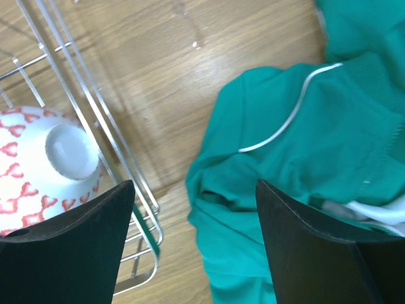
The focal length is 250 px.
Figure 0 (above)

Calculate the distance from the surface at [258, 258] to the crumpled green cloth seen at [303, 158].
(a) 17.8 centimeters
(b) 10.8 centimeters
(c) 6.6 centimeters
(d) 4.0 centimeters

(b) 10.8 centimeters

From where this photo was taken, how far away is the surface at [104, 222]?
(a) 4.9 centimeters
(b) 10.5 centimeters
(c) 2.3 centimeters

(b) 10.5 centimeters

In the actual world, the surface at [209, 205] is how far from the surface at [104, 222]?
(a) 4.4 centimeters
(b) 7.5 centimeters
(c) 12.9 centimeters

(c) 12.9 centimeters

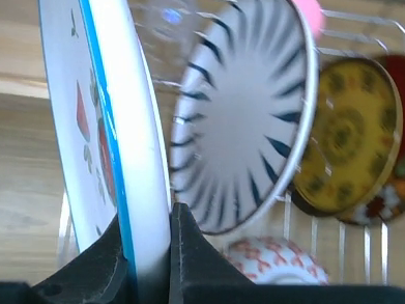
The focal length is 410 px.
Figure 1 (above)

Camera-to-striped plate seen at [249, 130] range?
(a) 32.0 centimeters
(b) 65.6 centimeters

(a) 32.0 centimeters

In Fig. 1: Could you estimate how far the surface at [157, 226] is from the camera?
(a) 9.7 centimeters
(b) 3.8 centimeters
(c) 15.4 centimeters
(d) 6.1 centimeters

(a) 9.7 centimeters

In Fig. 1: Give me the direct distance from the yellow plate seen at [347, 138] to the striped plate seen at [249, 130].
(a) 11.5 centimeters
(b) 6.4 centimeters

(a) 11.5 centimeters

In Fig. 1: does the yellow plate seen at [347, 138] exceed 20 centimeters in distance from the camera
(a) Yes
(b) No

(a) Yes

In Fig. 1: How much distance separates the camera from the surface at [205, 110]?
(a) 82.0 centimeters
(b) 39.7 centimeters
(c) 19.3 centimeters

(b) 39.7 centimeters

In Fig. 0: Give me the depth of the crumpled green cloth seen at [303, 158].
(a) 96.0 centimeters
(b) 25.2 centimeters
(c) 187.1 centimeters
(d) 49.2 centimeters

(b) 25.2 centimeters

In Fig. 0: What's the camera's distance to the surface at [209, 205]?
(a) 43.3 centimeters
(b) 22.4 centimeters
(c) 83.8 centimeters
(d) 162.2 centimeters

(b) 22.4 centimeters

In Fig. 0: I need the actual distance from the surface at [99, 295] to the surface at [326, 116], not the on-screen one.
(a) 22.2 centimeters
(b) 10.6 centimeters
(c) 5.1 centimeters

(a) 22.2 centimeters

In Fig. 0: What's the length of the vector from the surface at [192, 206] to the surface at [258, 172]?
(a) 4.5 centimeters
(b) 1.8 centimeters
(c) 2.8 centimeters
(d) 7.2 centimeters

(d) 7.2 centimeters

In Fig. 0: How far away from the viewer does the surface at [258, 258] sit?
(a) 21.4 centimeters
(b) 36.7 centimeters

(a) 21.4 centimeters

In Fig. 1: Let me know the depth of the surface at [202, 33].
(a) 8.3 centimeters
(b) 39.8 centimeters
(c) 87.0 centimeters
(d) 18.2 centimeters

(b) 39.8 centimeters

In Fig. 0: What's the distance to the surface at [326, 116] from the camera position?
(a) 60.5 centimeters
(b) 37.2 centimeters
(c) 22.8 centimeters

(c) 22.8 centimeters

